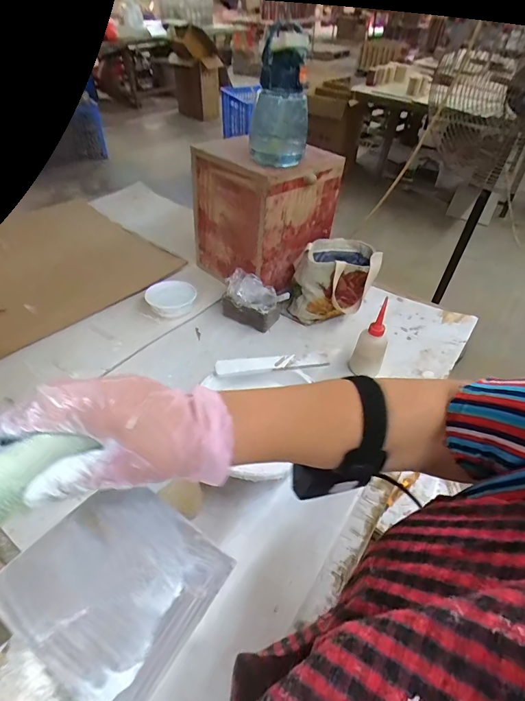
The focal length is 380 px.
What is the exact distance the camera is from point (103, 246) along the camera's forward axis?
1.086 m

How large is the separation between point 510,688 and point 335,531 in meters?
0.461

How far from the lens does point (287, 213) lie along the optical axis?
2.691ft

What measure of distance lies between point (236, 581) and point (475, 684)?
0.429m

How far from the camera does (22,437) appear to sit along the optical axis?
21.7cm

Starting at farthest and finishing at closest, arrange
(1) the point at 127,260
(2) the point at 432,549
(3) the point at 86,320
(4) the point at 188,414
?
(1) the point at 127,260, (3) the point at 86,320, (4) the point at 188,414, (2) the point at 432,549

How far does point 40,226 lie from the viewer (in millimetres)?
1175

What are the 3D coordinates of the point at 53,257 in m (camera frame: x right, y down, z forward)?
(-0.573, -0.255, 1.046)

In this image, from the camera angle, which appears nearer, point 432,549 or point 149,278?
point 432,549

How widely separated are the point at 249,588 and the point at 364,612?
348 mm

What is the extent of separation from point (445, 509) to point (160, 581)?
187 mm

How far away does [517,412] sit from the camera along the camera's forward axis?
237 millimetres

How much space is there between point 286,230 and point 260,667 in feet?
2.482

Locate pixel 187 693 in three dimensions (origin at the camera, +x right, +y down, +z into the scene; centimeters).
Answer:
(-8.5, 39.1, 43.4)

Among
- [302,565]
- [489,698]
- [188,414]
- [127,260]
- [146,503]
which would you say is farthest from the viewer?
[127,260]

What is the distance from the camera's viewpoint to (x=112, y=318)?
884mm

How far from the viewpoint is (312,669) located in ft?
0.592

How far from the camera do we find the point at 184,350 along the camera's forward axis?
0.830m

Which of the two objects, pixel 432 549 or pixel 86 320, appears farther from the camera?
pixel 86 320

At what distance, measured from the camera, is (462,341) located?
862mm

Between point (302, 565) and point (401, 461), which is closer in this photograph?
point (401, 461)

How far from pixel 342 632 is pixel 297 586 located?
373mm

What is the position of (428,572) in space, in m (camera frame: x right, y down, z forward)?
(0.088, 0.117, 0.201)
